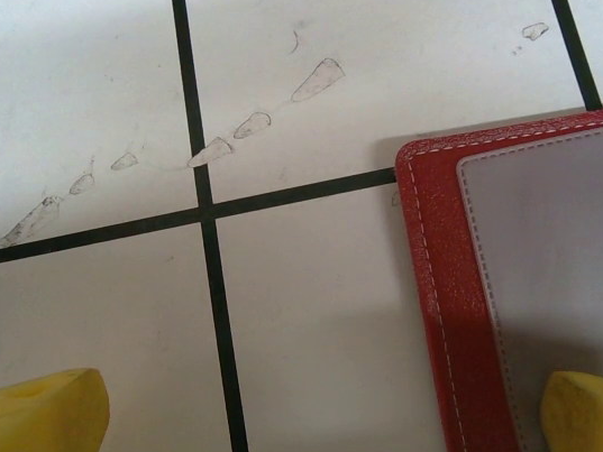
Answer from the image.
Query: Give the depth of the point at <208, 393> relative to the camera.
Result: ~0.107 m
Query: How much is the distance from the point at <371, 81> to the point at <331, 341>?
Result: ~0.067 m
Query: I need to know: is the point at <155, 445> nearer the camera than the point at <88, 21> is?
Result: yes
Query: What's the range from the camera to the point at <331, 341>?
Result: ~0.105 m
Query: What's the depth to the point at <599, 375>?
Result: ~0.092 m
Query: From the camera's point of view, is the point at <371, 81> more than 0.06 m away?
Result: yes
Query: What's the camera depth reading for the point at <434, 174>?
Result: ~0.101 m
